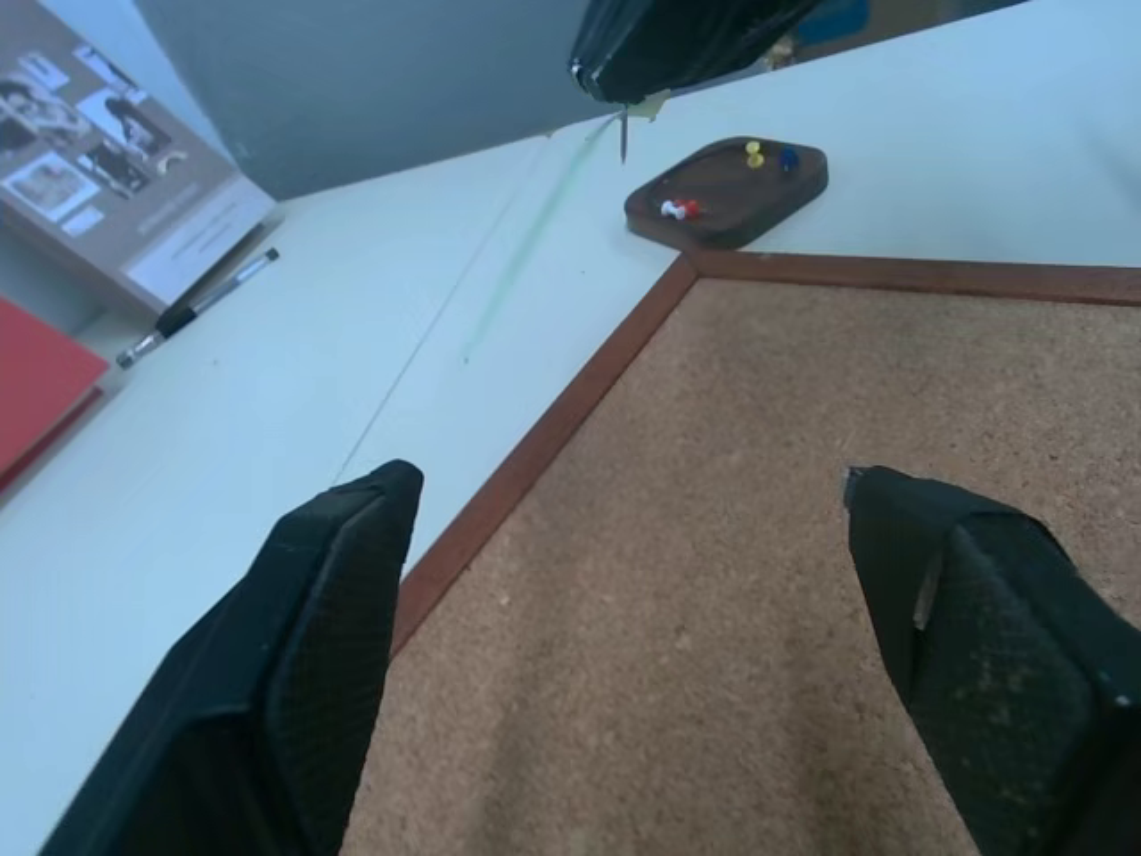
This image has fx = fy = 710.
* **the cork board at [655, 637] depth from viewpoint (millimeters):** 189
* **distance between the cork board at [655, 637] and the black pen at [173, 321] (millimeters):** 567
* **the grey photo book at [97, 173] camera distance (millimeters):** 632
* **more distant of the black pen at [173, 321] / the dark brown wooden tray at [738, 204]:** black pen
